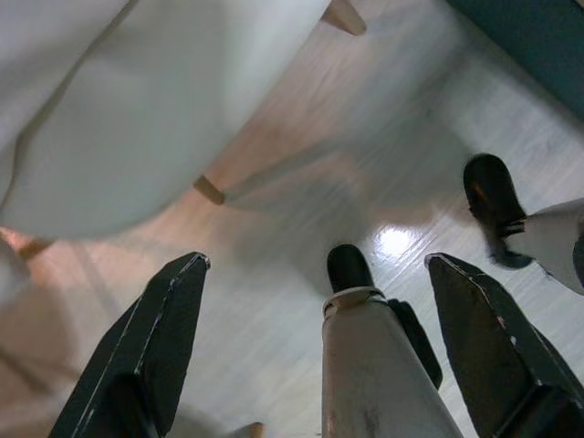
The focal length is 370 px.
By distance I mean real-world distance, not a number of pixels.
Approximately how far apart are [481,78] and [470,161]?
126 mm

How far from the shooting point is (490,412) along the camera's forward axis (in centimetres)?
7.5

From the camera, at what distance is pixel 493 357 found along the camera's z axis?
0.078 meters

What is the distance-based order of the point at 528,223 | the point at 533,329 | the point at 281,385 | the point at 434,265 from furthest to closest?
the point at 281,385
the point at 528,223
the point at 434,265
the point at 533,329

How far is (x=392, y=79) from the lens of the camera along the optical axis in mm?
574

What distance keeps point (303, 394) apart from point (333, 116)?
1.538 ft

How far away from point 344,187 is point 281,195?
0.334 ft

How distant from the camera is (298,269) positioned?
2.010 ft

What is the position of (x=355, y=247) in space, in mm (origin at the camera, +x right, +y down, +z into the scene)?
(98, 48, 605)

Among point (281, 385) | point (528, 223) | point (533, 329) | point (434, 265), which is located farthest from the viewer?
point (281, 385)

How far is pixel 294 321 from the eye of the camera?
0.622 m

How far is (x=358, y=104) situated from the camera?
58.0 cm

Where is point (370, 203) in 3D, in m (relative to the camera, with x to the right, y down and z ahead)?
(0.120, -0.023, 0.599)

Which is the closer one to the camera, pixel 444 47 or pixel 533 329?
pixel 533 329

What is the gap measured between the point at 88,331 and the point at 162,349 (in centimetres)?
70.7

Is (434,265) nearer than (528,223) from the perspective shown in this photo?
Yes

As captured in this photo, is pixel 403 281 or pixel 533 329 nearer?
pixel 533 329

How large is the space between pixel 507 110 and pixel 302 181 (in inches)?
13.27

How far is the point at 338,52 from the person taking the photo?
1.877ft

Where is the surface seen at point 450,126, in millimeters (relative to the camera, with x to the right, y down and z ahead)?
(243, -144, 581)

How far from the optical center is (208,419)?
65.0cm

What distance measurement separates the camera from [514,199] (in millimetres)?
568
